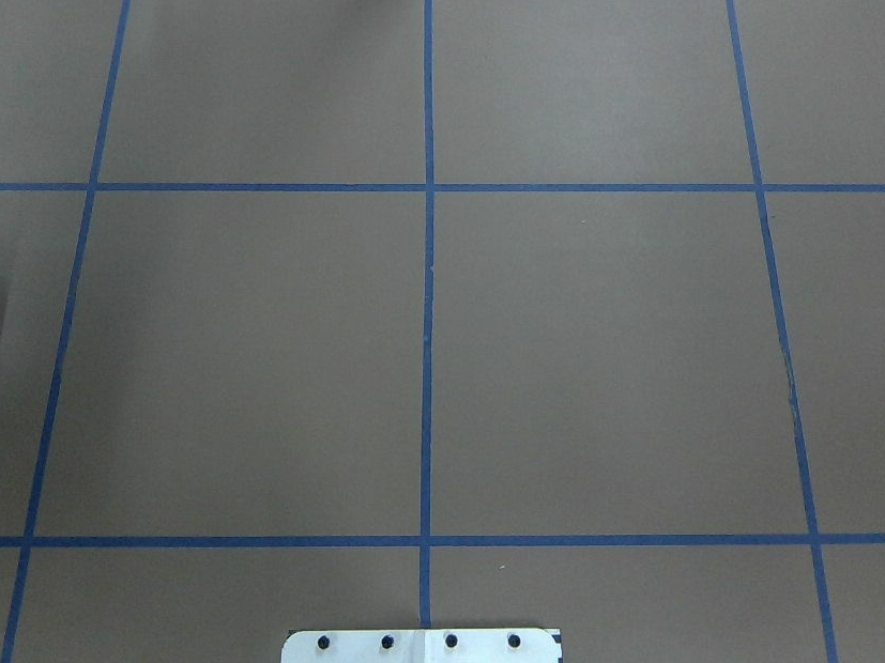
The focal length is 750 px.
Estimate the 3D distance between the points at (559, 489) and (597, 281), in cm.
23.8
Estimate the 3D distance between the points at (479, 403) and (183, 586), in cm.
34.7
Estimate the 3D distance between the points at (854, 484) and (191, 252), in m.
0.769
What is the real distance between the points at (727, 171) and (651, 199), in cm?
10.3
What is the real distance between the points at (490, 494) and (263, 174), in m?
0.459
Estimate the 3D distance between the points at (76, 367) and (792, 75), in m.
0.932
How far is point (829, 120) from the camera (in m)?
0.940
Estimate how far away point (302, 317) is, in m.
0.843
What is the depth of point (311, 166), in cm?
90.6
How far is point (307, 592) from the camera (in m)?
0.738
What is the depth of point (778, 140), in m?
0.931
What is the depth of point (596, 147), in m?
0.926
